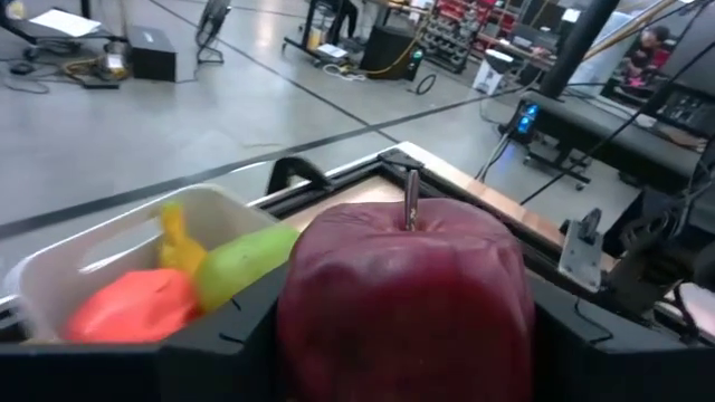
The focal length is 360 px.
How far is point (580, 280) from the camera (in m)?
0.45
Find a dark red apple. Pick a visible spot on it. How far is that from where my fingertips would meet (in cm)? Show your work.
Where the fingertips would meet: pixel (394, 267), depth ≈ 11.0 cm
Dark red apple: pixel (406, 305), depth ≈ 6.4 cm
Forward = object depth - fingertip depth = 6.4 - 11.0 = -4.6 cm
Right of the fingertips ≈ -0.2 cm
Down from the fingertips ≈ -0.1 cm
Straight-line distance = √(forward² + right² + down²) = √((-4.6)² + (-0.2)² + (-0.1)²) = 4.6 cm
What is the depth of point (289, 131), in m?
2.57
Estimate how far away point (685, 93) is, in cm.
78.9
